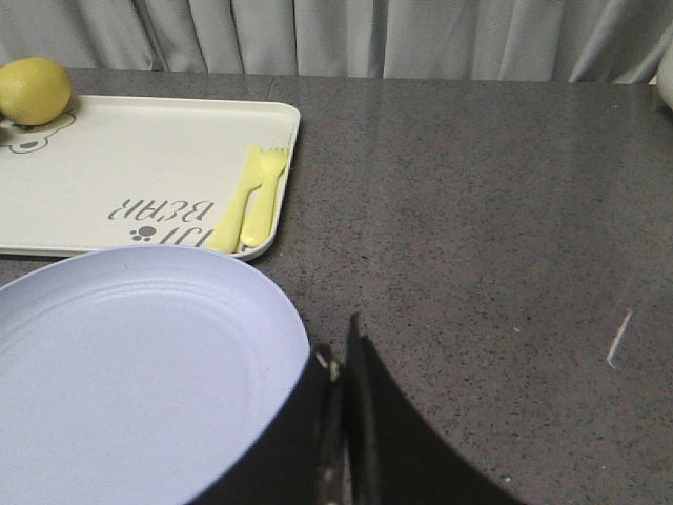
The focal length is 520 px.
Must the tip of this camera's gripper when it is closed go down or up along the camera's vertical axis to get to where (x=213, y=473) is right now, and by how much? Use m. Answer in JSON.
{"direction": "down", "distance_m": 0.089}

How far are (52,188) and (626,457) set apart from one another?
0.480 m

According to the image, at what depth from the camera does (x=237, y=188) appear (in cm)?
46.8

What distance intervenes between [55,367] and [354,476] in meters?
0.296

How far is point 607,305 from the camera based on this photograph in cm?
36.6

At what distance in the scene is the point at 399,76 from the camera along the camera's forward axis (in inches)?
26.58

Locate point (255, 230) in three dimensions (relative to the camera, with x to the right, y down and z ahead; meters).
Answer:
(-0.063, -0.007, 0.415)

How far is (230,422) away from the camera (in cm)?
29.3

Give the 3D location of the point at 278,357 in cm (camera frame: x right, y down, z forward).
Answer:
(-3.3, 7.1, 31.5)

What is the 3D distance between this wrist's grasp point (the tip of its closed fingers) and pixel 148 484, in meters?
0.203

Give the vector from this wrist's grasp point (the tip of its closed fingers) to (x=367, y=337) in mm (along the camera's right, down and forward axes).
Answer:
(20, 32, 225)

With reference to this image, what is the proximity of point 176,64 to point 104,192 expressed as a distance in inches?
11.35

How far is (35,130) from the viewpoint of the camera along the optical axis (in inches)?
21.71

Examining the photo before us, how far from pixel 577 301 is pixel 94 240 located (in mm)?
369

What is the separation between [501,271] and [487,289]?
0.024 metres

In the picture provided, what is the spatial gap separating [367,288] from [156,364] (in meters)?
0.151

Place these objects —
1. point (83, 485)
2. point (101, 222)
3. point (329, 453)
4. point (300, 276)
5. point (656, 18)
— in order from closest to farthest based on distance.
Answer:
point (329, 453)
point (83, 485)
point (300, 276)
point (101, 222)
point (656, 18)

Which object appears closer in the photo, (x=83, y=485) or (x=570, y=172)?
(x=83, y=485)

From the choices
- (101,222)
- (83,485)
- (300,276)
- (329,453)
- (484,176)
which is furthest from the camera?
(484,176)

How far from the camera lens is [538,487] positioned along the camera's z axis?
26.8 cm

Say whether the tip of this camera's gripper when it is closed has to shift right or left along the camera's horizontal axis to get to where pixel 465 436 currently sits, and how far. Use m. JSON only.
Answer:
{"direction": "right", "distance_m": 0.070}

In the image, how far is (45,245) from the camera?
41.0 cm

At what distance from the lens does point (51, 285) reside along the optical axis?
0.349 meters

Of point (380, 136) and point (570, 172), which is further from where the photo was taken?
point (380, 136)

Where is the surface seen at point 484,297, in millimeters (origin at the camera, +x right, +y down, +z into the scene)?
(108, 41, 371)

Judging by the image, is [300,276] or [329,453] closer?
[329,453]

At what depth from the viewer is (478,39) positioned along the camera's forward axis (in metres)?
0.643
